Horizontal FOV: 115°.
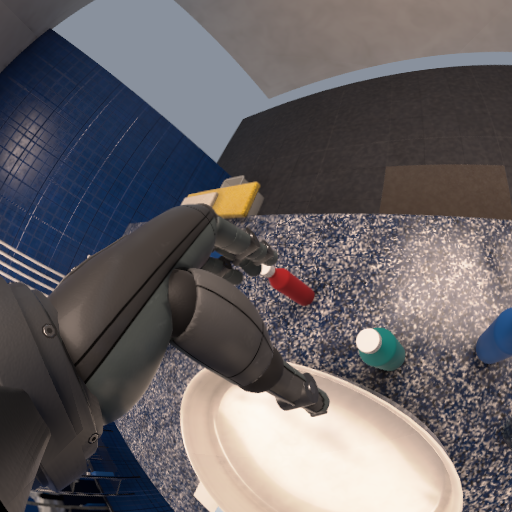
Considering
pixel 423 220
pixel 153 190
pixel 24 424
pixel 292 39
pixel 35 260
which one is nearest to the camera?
pixel 24 424

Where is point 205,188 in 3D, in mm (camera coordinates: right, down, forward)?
(-536, -717, 2617)

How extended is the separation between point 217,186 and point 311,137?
44.82 inches

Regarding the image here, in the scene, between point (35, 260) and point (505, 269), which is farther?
point (35, 260)

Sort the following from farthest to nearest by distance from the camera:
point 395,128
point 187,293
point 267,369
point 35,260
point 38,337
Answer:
point 395,128 > point 35,260 > point 267,369 > point 187,293 > point 38,337

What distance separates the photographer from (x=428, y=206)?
4.308ft

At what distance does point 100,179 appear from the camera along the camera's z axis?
1.82 meters

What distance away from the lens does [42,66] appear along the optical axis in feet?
3.90

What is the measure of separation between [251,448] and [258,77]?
4.10 m

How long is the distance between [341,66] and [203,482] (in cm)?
379.2

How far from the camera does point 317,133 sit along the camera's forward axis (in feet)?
7.65

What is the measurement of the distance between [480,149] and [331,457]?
1968 mm

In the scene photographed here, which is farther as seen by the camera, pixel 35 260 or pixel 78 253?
pixel 78 253

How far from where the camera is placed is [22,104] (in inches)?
46.25

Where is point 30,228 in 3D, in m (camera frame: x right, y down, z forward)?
(-1.750, -0.213, 1.433)

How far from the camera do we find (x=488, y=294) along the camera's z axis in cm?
34.6

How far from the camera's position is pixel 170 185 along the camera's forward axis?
2321 mm

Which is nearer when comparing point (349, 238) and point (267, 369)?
point (267, 369)

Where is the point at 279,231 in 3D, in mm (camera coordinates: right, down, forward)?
(72, -75, 783)

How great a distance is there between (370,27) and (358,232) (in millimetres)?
2951

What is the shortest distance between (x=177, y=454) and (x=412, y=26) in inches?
148.07

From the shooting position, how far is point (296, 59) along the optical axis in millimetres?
2659

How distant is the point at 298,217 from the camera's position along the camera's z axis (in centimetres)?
75.9
